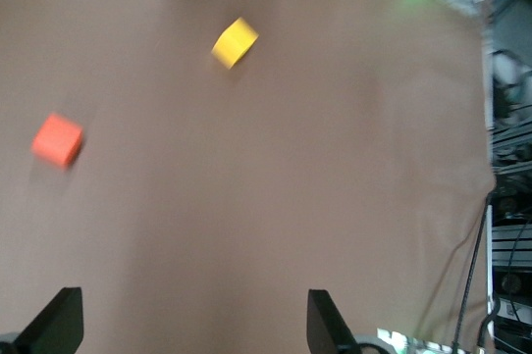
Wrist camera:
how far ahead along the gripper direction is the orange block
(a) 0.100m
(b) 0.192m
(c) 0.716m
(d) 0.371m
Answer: (d)
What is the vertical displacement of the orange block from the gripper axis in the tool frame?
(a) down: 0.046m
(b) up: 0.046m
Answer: (b)
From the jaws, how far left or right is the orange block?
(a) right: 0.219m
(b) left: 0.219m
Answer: (b)
